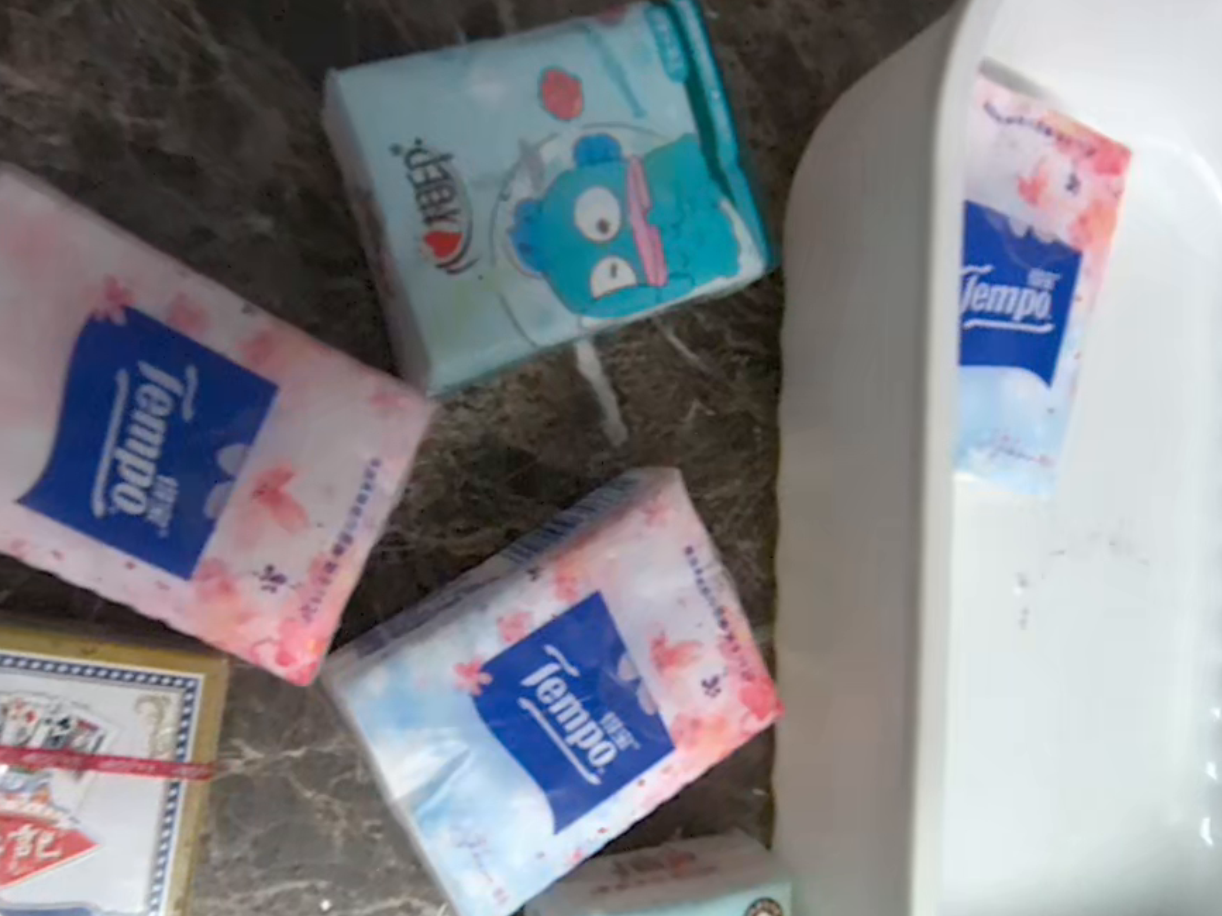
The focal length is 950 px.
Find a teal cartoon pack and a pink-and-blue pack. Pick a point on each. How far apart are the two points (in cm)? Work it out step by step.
Teal cartoon pack: at (548, 189), depth ~ 16.5 cm
Pink-and-blue pack: at (567, 682), depth ~ 17.2 cm
Difference in the image plane ~ 8.1 cm
Depth difference = 17.2 - 16.5 = 0.7 cm
Straight-line distance = sqrt(difference in the image plane**2 + depth difference**2) = sqrt(8.1**2 + 0.7**2) = 8.1 cm
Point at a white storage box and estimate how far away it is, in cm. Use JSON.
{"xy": [1159, 730], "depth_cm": 25.5}
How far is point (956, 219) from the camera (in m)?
0.15
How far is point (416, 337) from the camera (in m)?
0.16
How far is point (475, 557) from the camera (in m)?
0.20
